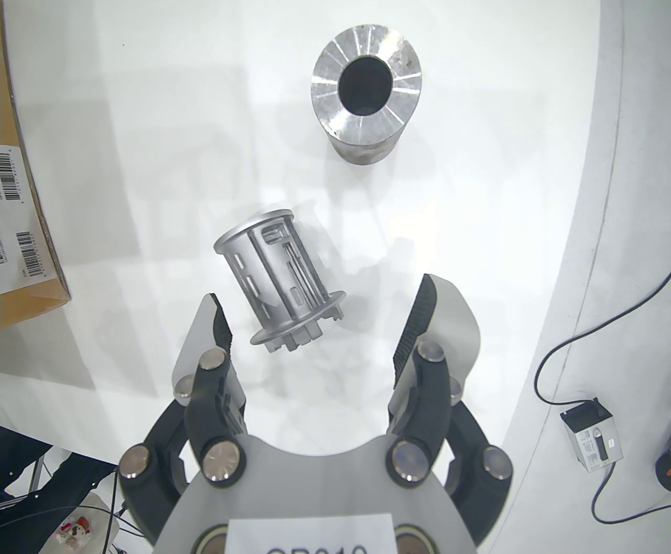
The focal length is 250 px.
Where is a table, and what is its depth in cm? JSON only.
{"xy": [156, 131], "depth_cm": 14.8}
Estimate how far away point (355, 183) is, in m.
0.142
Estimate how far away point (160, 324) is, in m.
0.199
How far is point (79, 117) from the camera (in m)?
0.152
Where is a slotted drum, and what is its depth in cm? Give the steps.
Location: (281, 273)
Edges: (249, 220), (309, 341)
Span in pixels = √((309 - 249)² + (341 - 220)²) = 135 px
Real span ≈ 6.5 cm
Depth = focal length · real span / span in pixels = 250 · 6.5 / 135 = 12.0 cm
